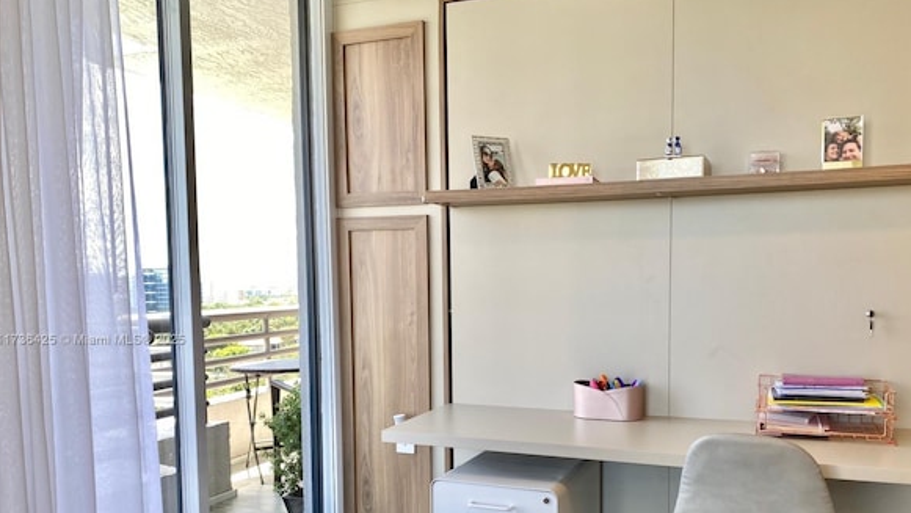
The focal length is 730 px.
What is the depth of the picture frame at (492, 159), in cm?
280.9
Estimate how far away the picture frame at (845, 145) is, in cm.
239.1
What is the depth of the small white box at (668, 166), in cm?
251.0
